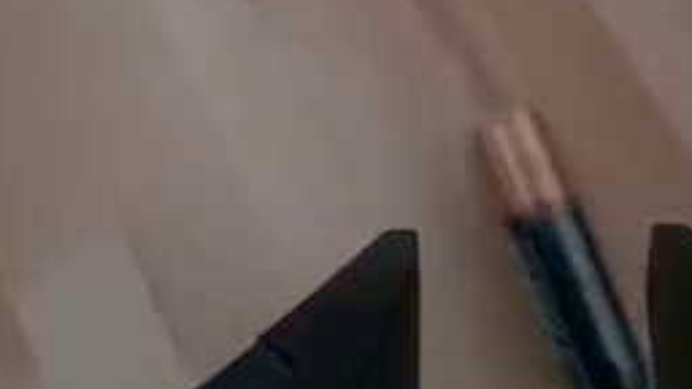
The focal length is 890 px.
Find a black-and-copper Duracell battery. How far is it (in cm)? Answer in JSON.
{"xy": [604, 376], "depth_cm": 13.8}
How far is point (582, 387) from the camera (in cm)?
14.0
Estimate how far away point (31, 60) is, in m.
0.161
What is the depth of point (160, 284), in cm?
15.2
